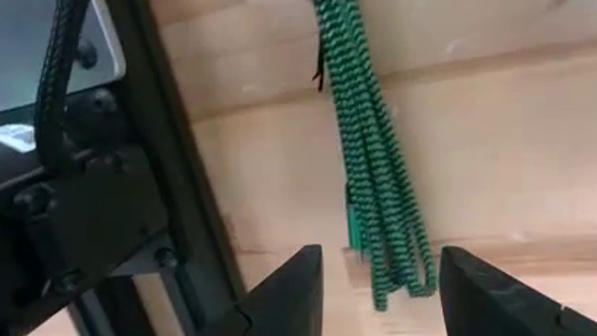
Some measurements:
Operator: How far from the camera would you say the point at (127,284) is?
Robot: 20.2 centimeters
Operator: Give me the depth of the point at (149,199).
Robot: 15.5 centimeters
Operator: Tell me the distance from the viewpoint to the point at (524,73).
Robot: 12.3 centimeters
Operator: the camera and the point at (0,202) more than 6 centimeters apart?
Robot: Yes
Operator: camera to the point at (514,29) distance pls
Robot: 12.0 centimeters
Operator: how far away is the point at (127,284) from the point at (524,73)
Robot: 17.1 centimeters
